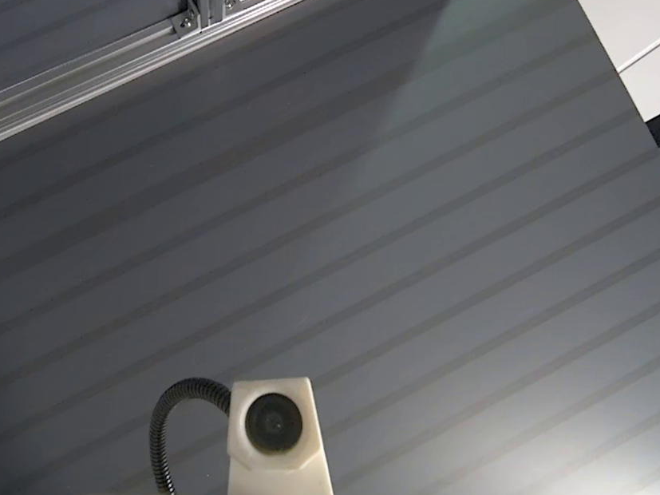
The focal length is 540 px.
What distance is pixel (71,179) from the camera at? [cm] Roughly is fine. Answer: 64 cm
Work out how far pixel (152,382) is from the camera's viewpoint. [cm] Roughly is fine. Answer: 62 cm
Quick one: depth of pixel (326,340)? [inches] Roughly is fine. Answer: 27 in
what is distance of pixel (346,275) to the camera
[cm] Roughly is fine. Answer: 69 cm
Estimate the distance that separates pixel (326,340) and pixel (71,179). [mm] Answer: 373 mm
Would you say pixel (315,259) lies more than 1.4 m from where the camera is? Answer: no
